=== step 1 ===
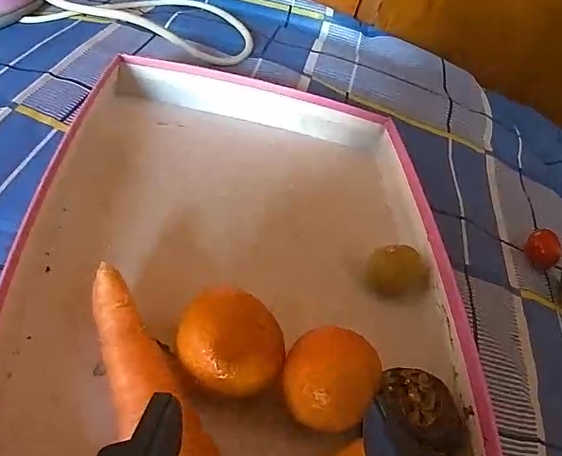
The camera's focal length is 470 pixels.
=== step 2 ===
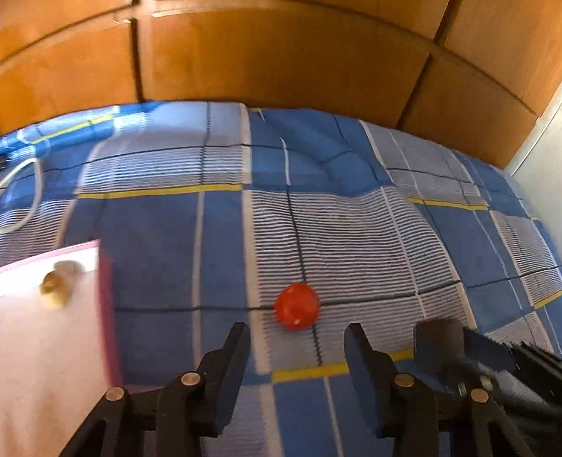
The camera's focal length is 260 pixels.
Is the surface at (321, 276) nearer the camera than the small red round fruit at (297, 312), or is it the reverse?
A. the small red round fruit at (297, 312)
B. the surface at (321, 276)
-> A
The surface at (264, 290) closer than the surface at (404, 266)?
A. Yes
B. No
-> A
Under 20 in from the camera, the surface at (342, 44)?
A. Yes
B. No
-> A
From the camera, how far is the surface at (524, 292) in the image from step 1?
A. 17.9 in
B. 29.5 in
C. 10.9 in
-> C
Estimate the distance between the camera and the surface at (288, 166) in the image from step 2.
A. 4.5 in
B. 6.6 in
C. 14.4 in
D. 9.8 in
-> D
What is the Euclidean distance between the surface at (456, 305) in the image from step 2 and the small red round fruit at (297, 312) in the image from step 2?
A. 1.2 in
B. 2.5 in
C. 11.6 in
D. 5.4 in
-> D
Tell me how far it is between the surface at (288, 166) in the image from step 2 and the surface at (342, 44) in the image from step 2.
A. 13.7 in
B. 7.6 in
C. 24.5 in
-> B
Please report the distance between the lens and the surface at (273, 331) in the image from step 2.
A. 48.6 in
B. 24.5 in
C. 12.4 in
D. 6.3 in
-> D
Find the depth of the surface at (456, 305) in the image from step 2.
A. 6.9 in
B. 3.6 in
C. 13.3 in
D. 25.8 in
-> A
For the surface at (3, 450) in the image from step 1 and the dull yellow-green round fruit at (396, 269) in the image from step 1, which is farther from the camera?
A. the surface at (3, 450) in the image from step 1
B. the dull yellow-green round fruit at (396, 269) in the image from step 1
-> B
